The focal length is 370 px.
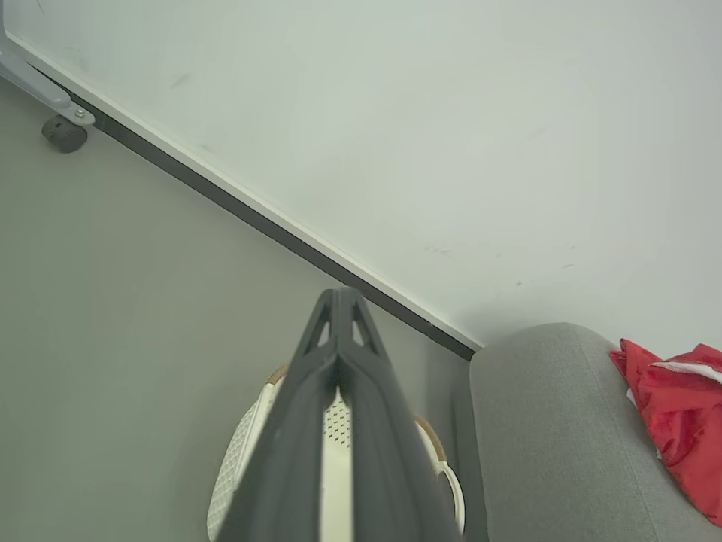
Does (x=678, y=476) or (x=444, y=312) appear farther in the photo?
(x=444, y=312)

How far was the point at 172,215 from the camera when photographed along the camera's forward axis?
2.130 feet

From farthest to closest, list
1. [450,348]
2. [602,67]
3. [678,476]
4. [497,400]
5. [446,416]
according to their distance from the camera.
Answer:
[450,348] > [446,416] > [497,400] > [602,67] > [678,476]

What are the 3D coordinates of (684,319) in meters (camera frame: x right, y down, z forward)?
(0.713, 0.107, 0.816)

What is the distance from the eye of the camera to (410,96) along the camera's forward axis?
592 mm

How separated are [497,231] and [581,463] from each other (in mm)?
411

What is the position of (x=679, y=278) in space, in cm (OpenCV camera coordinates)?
(64.6, 1.5, 75.5)

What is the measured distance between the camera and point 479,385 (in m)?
0.719

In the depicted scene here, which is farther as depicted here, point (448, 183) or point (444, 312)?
point (444, 312)

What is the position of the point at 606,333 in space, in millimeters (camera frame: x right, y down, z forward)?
(570, 146, 862)

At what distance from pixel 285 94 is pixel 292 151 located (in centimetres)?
9.5

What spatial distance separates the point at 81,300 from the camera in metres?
0.468

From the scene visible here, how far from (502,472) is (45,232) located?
2.567 ft

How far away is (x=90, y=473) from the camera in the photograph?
37.1 centimetres

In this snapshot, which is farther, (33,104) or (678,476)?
(33,104)

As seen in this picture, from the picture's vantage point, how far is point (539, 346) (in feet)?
2.203

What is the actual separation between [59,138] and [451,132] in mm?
636

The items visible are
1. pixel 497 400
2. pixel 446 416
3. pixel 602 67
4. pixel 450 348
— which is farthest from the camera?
pixel 450 348

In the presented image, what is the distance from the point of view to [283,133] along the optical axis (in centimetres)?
63.9

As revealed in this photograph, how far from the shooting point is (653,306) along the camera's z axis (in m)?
0.802

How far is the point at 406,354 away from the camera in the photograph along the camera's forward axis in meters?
0.830

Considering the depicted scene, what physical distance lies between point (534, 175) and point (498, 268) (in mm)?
203

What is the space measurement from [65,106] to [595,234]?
95.6 centimetres
